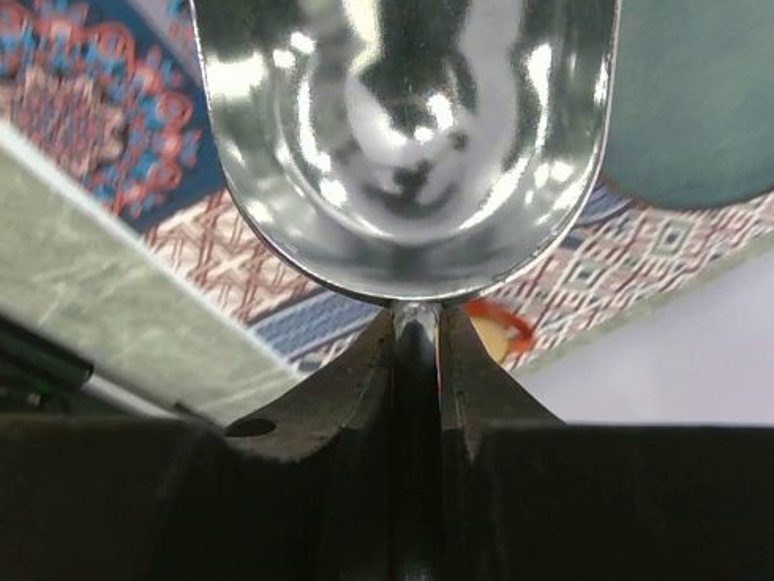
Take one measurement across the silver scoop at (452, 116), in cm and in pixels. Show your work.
Actual size ≈ 7.3 cm
Endpoints: (212, 116), (607, 116)
Size in the image = 607 - 212 = 395 px
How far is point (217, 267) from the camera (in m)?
0.329
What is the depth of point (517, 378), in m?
0.477
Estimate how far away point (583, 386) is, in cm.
49.7
